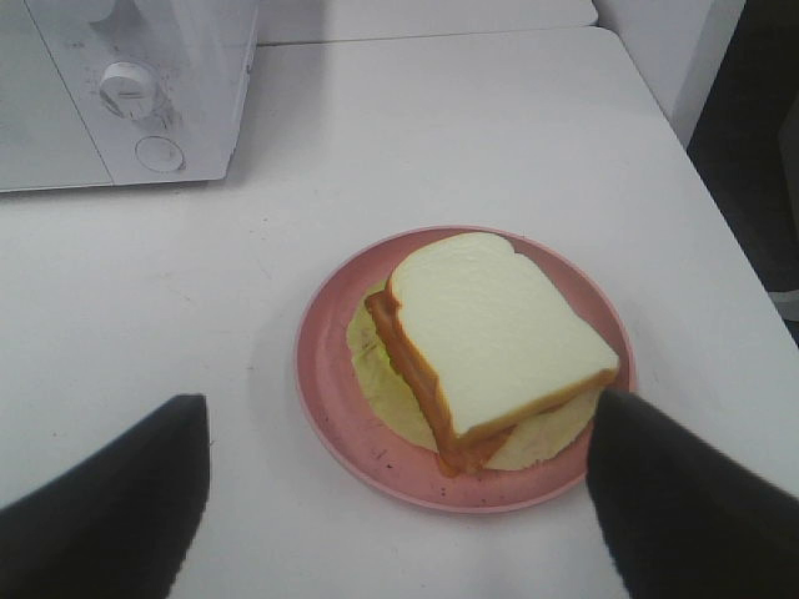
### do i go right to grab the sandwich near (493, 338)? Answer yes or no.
yes

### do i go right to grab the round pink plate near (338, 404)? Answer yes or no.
no

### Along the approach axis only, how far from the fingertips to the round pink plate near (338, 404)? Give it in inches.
9.3in.

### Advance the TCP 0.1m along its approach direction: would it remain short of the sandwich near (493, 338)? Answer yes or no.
yes

